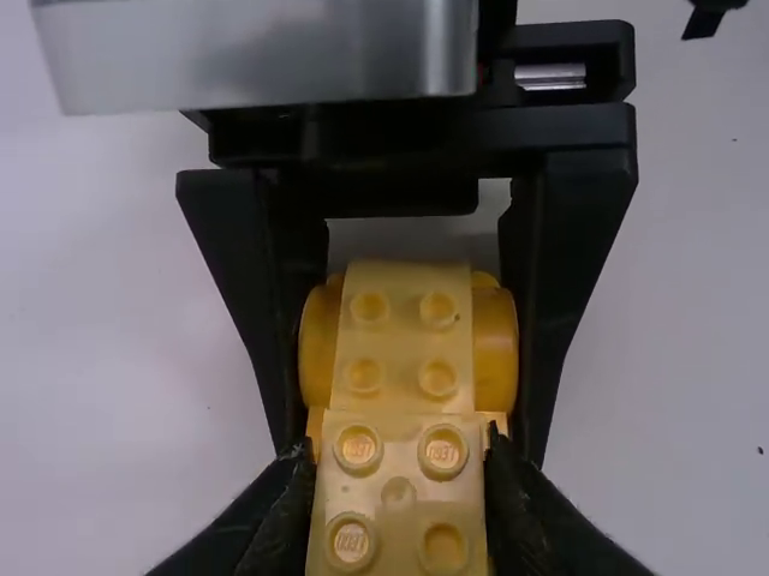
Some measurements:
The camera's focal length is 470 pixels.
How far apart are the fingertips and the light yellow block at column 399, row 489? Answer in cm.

Approx. 0.8 centimetres.

